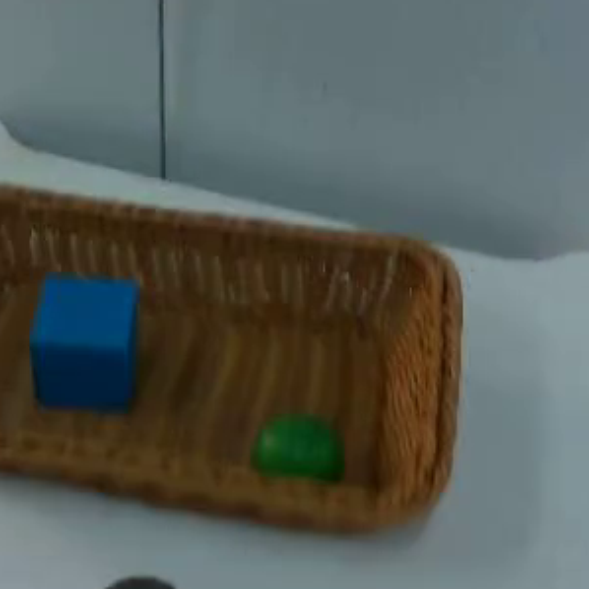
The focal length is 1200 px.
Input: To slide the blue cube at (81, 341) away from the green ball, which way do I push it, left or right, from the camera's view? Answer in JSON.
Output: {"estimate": "left"}
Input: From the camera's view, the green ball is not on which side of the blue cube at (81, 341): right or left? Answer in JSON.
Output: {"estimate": "left"}
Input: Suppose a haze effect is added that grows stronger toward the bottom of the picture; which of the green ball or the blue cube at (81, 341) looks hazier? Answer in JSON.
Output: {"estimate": "the green ball"}
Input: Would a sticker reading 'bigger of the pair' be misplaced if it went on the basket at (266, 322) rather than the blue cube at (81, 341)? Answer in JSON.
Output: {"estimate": "no"}
